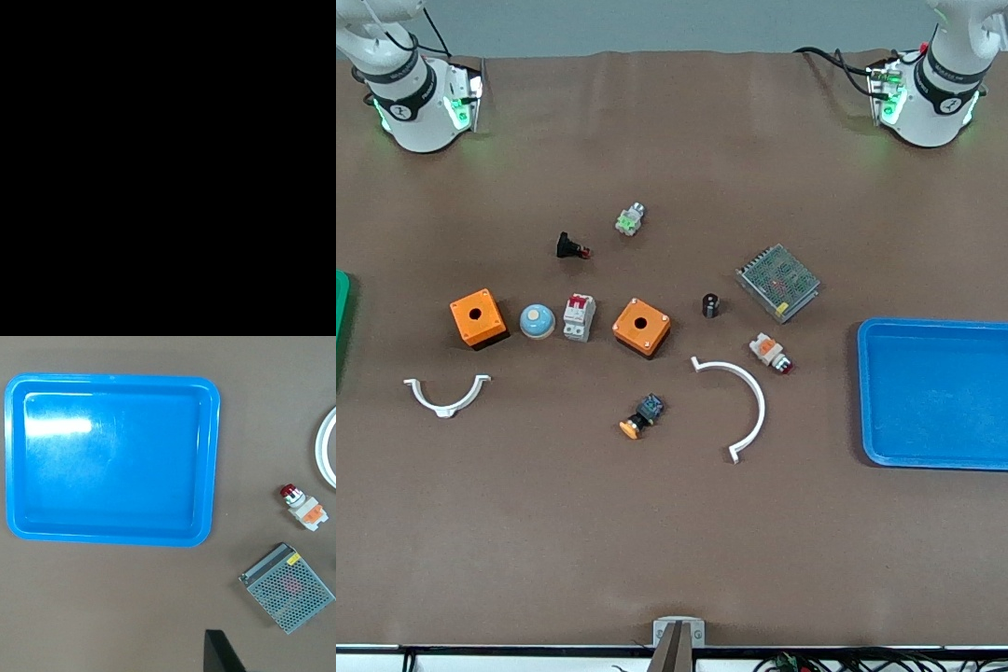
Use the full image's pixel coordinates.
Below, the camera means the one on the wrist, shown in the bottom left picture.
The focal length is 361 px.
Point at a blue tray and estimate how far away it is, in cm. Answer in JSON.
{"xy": [110, 381], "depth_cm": 54.7}
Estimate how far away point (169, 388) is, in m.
0.55
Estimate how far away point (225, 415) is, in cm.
57.4
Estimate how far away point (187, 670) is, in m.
0.65
